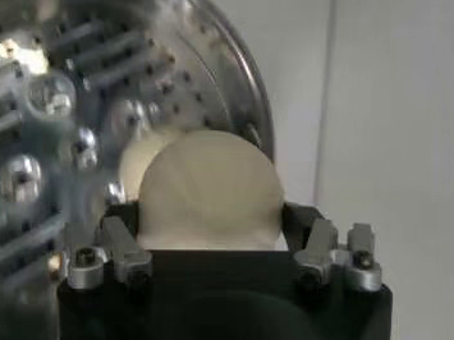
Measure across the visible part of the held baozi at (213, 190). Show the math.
Actual span: about 8.0 cm
Edges: (137, 190), (281, 190)
Apparent span = 281 - 137 = 144 px
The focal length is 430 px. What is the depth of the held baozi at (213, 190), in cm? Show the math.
Distance = focal length * actual span / apparent span = 430 * 8.0 / 144 = 23.9 cm
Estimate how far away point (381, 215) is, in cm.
45.5
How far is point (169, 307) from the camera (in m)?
0.135
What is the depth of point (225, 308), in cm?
13.2
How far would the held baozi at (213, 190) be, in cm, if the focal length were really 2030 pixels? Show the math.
Distance = focal length * actual span / apparent span = 2030 * 8.0 / 144 = 112.8 cm
